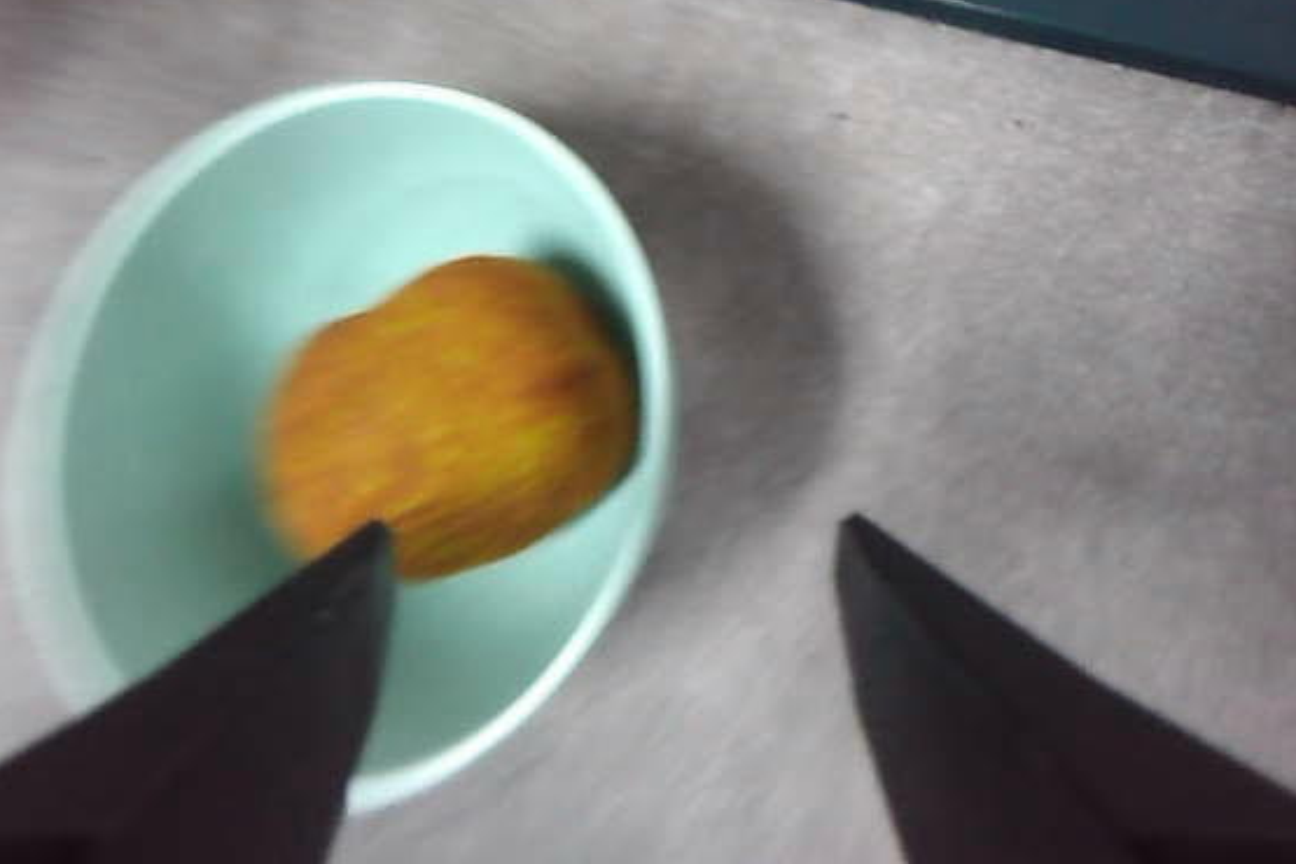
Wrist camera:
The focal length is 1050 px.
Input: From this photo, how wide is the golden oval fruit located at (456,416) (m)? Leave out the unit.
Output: 0.070
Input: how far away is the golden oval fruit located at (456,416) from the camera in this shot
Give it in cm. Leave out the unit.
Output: 18.0
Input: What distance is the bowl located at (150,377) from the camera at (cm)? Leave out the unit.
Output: 20.6
